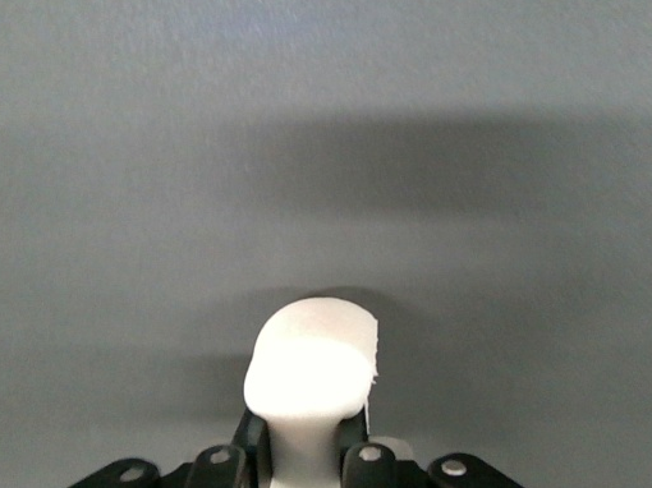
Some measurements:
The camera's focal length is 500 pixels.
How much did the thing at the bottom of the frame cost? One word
Unknown

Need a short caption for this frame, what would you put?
White rounded object at black gripper

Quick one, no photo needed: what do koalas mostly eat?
Eucalyptus leaves

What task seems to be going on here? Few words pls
Possibly gripping a white object

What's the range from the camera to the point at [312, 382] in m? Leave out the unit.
0.141

